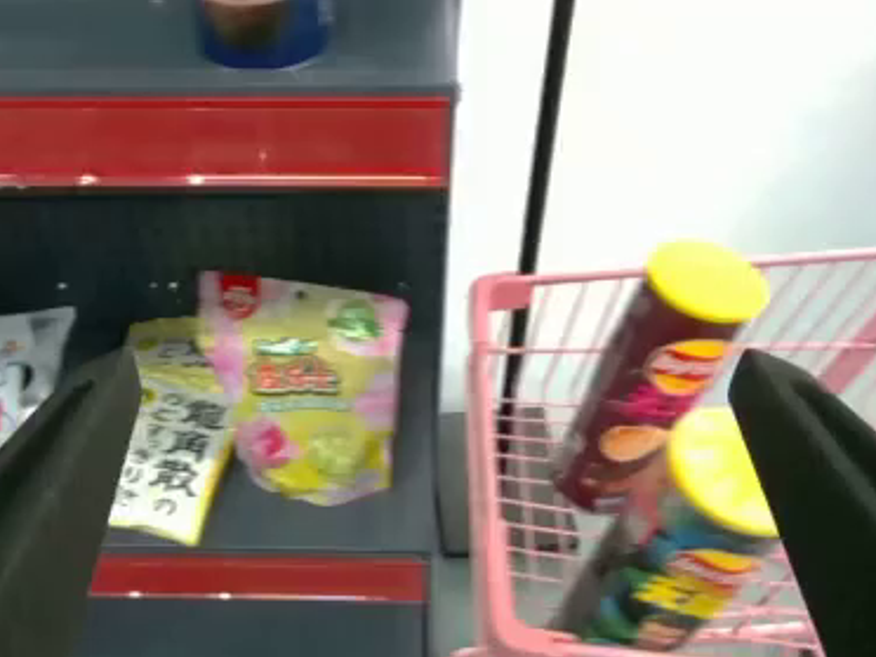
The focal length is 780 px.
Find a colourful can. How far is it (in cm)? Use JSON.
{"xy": [700, 295], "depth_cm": 44.1}
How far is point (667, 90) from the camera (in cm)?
224.9
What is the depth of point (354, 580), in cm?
67.3
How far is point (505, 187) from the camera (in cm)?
182.7
